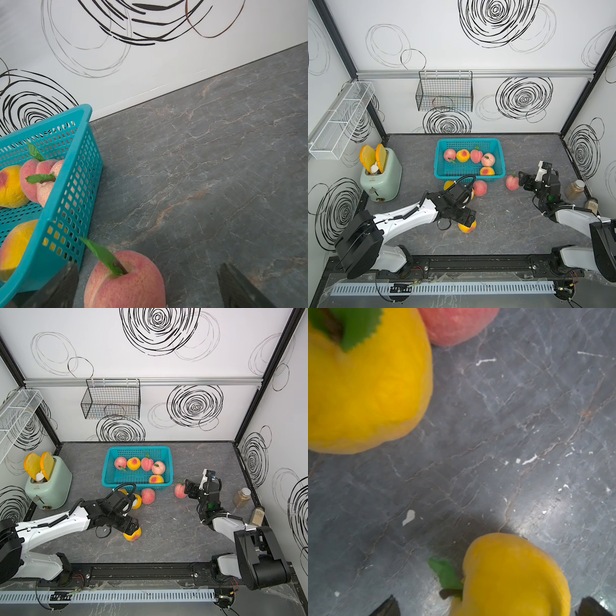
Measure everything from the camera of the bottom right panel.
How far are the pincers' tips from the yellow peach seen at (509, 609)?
1.0 cm
